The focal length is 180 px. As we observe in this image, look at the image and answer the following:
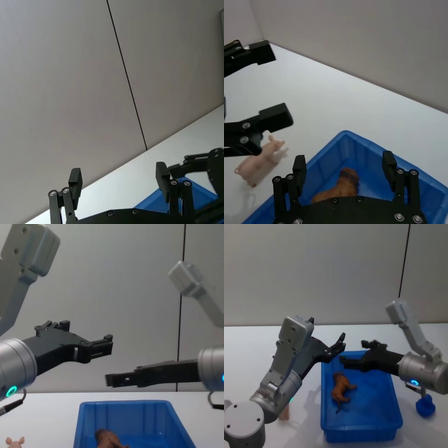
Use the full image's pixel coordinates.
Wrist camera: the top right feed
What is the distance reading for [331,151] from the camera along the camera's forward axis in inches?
11.74

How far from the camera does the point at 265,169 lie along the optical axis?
0.341m

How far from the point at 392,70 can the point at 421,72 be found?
7.5 cm

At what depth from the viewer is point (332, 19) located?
0.511m

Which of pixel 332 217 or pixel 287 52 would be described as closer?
pixel 332 217

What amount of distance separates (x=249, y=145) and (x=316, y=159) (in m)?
0.171

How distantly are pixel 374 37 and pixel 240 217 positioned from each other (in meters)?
0.462

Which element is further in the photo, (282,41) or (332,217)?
(282,41)

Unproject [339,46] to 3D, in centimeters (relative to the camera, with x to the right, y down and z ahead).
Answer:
(1.1, -19.6, 55.4)

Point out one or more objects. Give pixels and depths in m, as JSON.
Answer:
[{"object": "pink doll", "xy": [260, 161], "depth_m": 0.320}, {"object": "brown doll", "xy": [339, 187], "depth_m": 0.276}]

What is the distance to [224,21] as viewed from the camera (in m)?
0.732

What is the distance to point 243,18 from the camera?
77.1 centimetres

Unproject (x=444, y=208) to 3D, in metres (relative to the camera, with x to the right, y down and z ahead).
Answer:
(0.125, 0.111, 0.208)

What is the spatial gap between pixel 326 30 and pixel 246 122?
495mm

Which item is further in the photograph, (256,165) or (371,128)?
(371,128)

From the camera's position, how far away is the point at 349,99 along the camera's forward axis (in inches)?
18.94

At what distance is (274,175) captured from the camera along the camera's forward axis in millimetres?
343

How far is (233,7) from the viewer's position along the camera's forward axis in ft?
2.389
